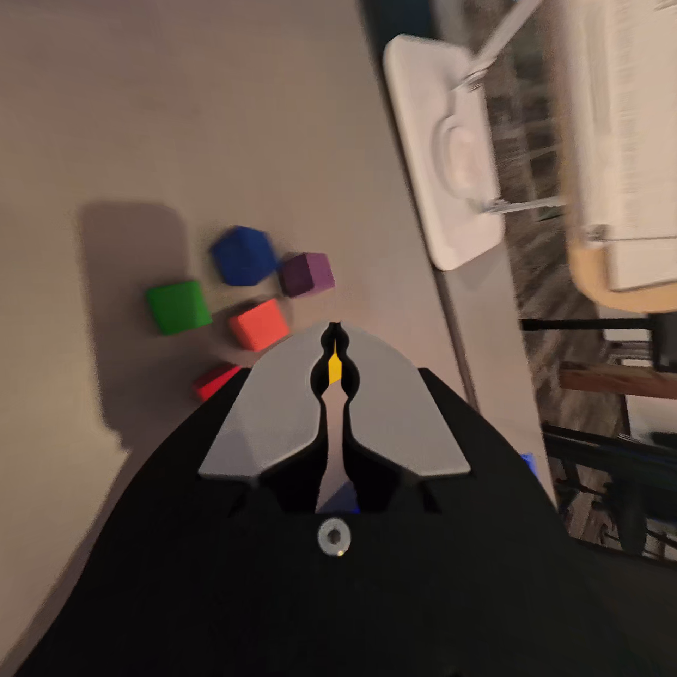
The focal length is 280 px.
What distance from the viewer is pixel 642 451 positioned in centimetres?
132.3

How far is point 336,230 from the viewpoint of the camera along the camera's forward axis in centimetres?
23.8

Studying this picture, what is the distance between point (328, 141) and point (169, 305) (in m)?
0.18

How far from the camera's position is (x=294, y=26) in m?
0.21

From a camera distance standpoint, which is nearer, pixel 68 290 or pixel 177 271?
pixel 68 290

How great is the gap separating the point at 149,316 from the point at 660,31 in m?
0.33

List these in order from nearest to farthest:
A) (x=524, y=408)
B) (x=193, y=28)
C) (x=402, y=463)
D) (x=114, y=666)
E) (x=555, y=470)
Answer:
(x=114, y=666)
(x=402, y=463)
(x=193, y=28)
(x=524, y=408)
(x=555, y=470)

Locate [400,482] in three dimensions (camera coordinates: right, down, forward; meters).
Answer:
(0.014, 0.033, 0.065)

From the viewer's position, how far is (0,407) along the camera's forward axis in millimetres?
131

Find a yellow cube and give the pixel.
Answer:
[334,368]

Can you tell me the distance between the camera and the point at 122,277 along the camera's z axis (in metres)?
0.16

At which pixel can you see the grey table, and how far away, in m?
(183,110), 0.170 m

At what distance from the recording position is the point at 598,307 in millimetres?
3279

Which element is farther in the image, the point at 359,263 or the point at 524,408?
the point at 524,408

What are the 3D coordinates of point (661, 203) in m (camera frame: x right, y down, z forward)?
(0.213, -0.089, 0.188)

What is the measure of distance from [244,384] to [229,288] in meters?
0.12

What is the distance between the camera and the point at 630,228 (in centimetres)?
19.9

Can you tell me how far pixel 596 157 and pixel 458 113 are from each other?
0.624 ft

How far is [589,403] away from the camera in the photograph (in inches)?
123.11
